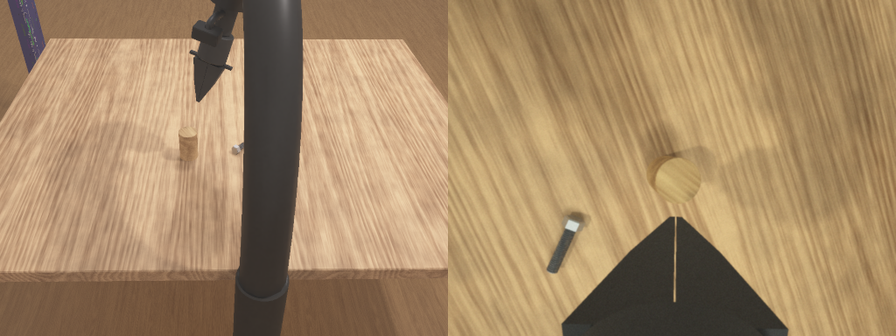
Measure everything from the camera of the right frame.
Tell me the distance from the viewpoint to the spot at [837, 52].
Approximately 34.1 cm.
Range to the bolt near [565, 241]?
Approximately 27.4 cm.
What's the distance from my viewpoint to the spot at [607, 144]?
Approximately 28.9 cm.
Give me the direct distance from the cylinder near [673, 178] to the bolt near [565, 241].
Approximately 13.0 cm.
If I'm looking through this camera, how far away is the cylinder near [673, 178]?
Approximately 23.9 cm.
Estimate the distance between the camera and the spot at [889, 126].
Approximately 36.5 cm.
